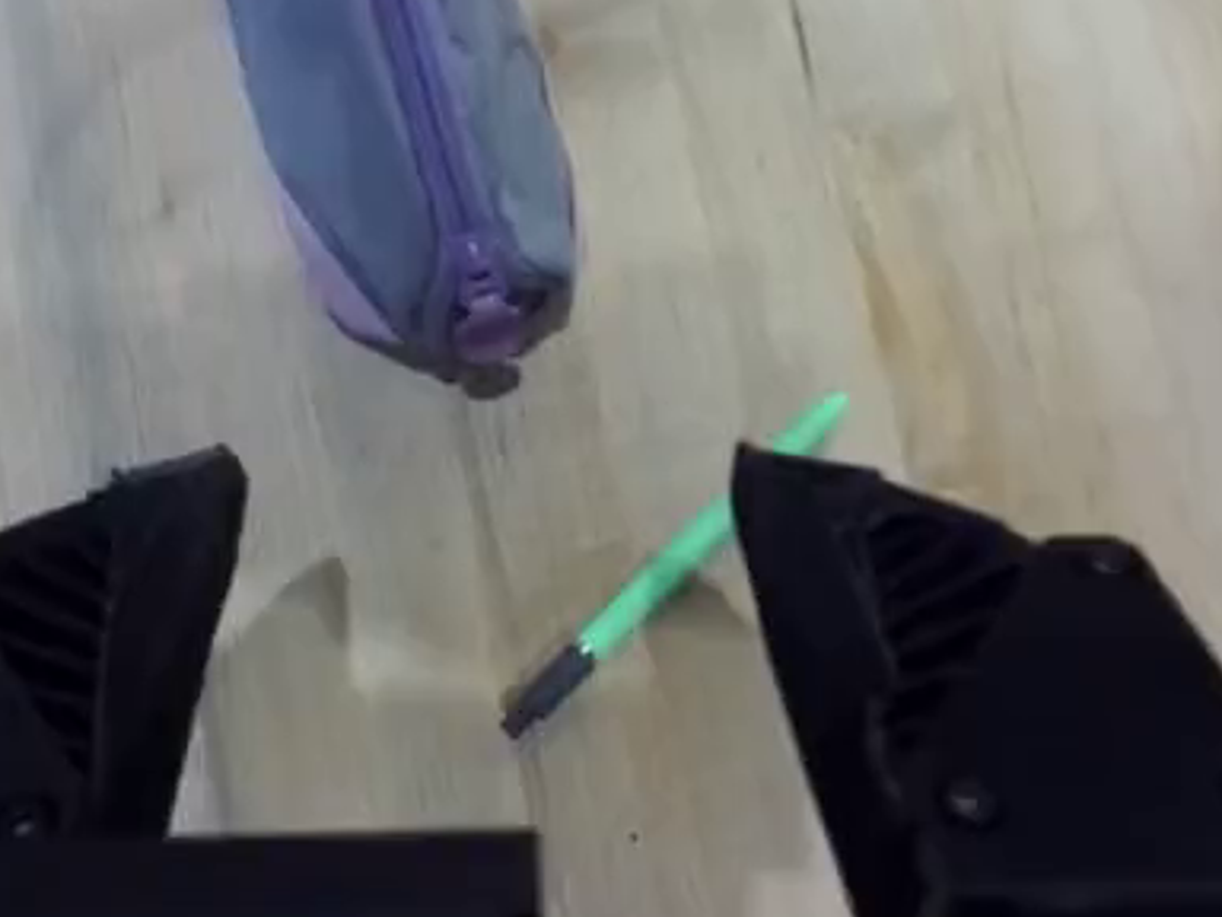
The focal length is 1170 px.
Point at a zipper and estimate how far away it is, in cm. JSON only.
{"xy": [485, 323], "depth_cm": 30.4}
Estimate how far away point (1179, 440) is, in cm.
36.9
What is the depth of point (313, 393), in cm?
35.6
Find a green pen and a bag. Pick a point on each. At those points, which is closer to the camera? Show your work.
Green pen: at (606, 635), depth ≈ 33.7 cm
Bag: at (393, 68), depth ≈ 27.9 cm
Comparison: 27.9 < 33.7
Closer: bag
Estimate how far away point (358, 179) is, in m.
0.30
